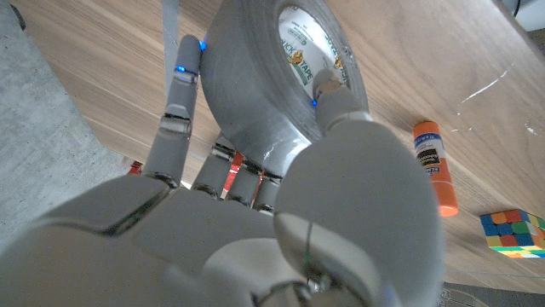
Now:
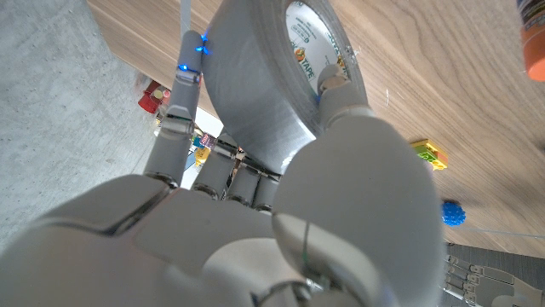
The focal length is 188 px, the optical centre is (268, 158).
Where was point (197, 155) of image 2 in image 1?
hidden
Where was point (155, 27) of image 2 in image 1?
[144, 133]
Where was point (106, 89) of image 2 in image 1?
[94, 174]
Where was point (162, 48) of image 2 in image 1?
[150, 144]
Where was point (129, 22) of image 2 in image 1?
[121, 128]
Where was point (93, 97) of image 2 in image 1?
[80, 186]
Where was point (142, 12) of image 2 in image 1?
[133, 124]
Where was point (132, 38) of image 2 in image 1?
[122, 138]
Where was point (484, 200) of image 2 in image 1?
[453, 249]
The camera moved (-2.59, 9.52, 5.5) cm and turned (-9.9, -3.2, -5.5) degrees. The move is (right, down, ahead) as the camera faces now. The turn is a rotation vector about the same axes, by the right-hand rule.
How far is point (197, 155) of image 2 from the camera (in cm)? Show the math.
Same point in image 1: hidden, so can't triangulate
Depth by eye ≈ 131.5 cm
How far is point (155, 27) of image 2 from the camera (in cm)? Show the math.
Same point in image 1: (144, 133)
Lens distortion: small, but non-square pixels can throw off triangulation
Depth by eye ≈ 40.6 cm
